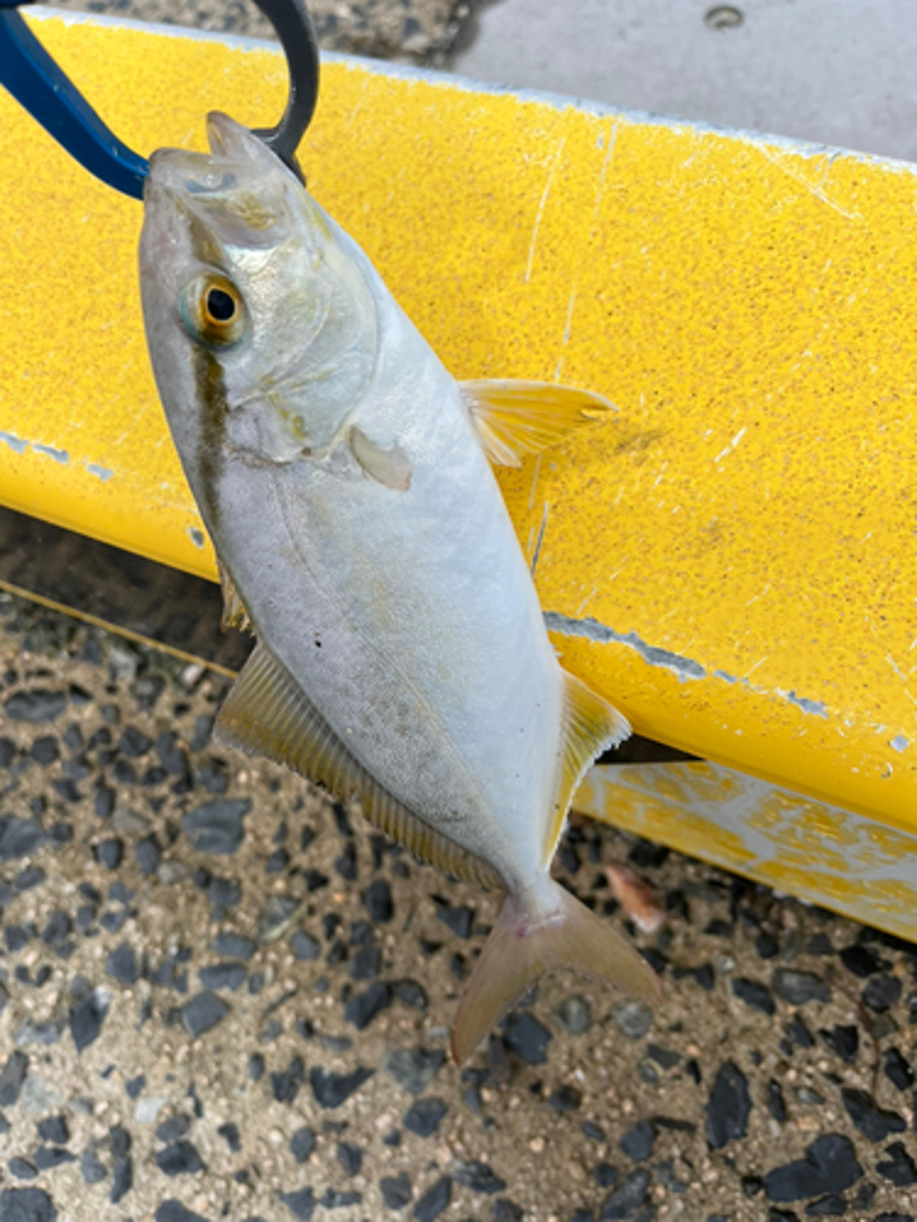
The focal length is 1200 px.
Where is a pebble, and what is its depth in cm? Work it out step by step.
Location: (815, 1171)
Edges: (766, 1193), (854, 1154)
Size in pixels = √((854 − 766)² + (1193 − 1154)²) = 96 px
Actual size ≈ 3.0 cm
Depth = focal length × actual size / size in pixels = 1200 × 3.0 / 96 = 37.5 cm
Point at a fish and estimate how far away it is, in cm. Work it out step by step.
Location: (375, 548)
Edges: (213, 116), (551, 966)
Size in pixels = √((551 − 213)² + (966 − 116)²) = 915 px
Actual size ≈ 21.3 cm
Depth = focal length × actual size / size in pixels = 1200 × 21.3 / 915 = 27.9 cm
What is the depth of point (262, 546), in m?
0.274
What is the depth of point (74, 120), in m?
0.286
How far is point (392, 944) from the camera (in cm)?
42.0
